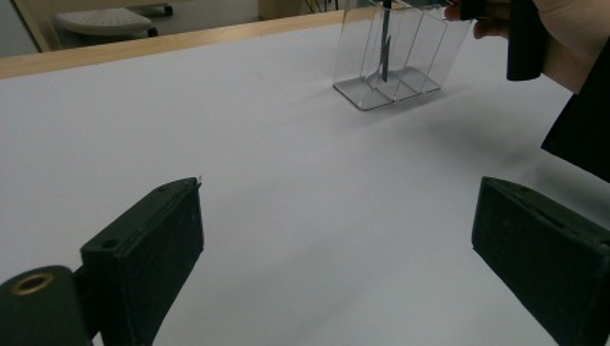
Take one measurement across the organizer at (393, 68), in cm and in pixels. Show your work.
True span ≈ 13.1 cm
Opposite edges: (337, 54), (455, 54)
Span in the image = 455 − 337 = 118 px
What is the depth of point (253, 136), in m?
0.28
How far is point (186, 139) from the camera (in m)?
0.27
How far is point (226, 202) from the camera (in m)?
0.23
